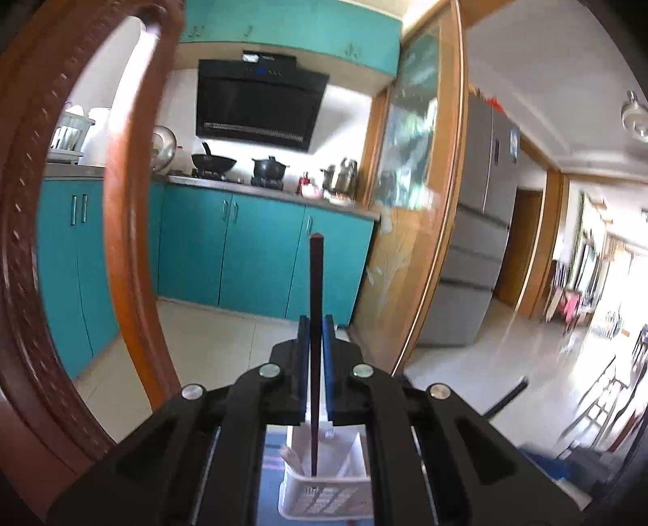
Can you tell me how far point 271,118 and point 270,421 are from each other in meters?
1.83

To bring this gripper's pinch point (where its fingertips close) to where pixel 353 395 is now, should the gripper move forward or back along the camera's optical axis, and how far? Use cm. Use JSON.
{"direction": "back", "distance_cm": 5.3}

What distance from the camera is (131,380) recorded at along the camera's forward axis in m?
0.71

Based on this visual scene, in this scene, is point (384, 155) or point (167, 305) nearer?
point (167, 305)

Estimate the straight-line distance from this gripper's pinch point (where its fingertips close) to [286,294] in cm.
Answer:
138.5

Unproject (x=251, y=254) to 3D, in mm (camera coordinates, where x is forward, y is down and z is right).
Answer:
(1403, -39, -355)

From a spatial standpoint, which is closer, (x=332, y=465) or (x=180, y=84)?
(x=332, y=465)

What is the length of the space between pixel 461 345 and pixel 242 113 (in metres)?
2.39

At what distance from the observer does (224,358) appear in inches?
42.32

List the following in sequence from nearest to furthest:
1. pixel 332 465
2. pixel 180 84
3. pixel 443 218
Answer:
1. pixel 332 465
2. pixel 443 218
3. pixel 180 84

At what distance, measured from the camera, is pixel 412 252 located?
1040mm

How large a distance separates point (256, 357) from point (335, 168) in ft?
4.42

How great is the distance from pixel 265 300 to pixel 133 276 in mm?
1351

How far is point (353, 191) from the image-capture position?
1.79 meters

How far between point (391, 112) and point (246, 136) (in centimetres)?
106.0

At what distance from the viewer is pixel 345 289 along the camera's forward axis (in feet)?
5.05

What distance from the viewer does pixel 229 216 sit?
133.2cm

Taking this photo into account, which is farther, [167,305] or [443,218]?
[167,305]

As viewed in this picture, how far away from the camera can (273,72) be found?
126.7 centimetres

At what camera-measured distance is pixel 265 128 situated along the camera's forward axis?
5.197ft

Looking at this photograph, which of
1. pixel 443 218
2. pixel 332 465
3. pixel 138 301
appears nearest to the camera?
pixel 138 301

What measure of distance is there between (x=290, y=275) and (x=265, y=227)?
1.051 feet

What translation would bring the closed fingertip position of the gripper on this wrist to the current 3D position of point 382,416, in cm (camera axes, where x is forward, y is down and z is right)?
(-6.8, 1.2, 2.1)

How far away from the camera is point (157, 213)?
1.21 m

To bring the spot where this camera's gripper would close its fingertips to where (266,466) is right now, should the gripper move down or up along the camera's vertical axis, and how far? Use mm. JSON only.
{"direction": "down", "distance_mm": 246}

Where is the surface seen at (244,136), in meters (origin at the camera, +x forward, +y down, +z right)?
(1.606, -0.911, -0.507)

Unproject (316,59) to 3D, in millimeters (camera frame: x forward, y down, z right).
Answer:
(1296, -1386, 23)
